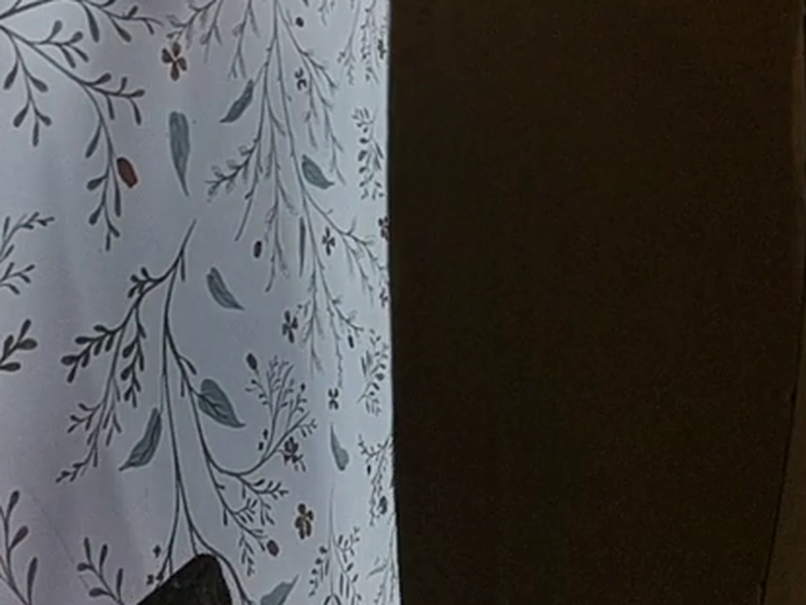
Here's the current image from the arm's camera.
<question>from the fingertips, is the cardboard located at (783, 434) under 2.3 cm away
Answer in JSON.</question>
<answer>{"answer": false}</answer>
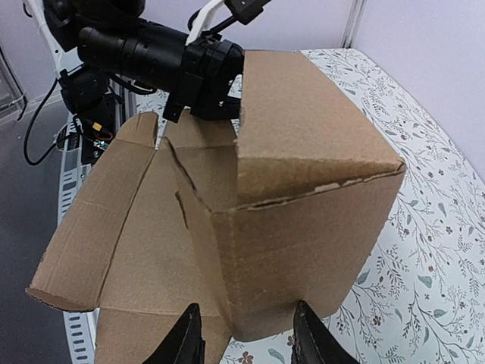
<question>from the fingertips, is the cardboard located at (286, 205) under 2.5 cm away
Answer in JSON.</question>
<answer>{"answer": false}</answer>
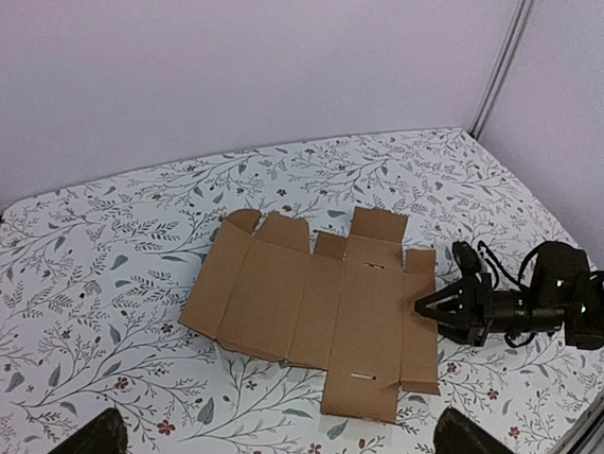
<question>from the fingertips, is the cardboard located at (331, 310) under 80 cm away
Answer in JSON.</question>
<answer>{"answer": true}</answer>
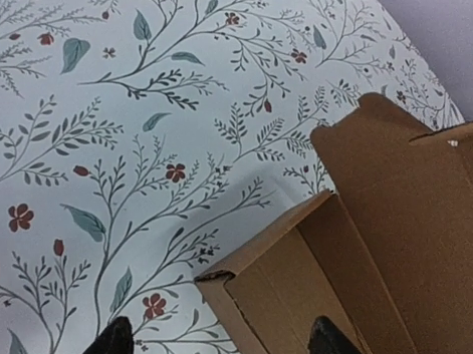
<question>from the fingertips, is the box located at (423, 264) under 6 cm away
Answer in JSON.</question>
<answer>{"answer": false}</answer>
